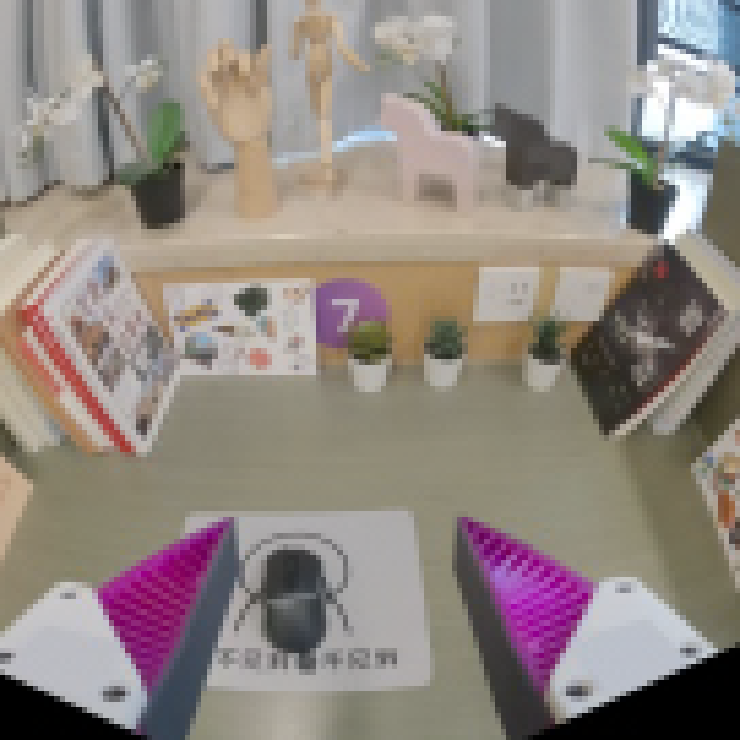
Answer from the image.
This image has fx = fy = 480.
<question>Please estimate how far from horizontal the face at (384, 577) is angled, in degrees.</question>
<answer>About 0 degrees</answer>
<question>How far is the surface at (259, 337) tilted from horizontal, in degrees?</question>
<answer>About 79 degrees</answer>
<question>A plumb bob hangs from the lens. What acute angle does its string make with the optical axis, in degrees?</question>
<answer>About 48 degrees</answer>
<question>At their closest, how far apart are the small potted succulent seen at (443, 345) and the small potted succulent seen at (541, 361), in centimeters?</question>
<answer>About 9 centimetres</answer>
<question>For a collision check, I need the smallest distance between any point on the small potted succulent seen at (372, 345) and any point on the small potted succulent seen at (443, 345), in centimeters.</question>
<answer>About 5 centimetres</answer>
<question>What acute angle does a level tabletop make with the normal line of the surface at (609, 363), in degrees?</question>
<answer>About 26 degrees</answer>
